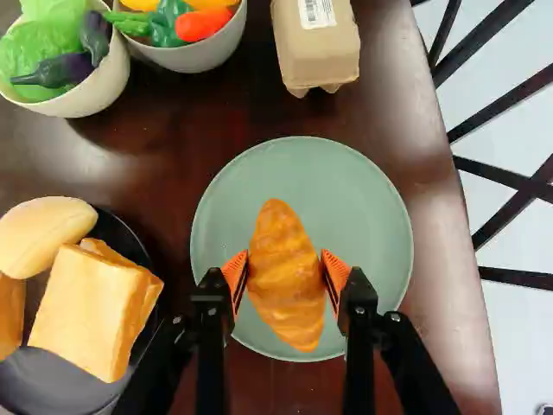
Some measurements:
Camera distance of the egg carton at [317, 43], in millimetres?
Approximately 221 mm.
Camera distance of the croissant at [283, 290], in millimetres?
Approximately 155 mm.
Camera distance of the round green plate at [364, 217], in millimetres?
Approximately 250 mm.
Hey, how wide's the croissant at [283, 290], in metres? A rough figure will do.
Approximately 0.06 m.
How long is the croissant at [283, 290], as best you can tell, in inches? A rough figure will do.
Approximately 4 in.
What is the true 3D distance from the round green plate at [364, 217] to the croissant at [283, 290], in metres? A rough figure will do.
Approximately 0.15 m.
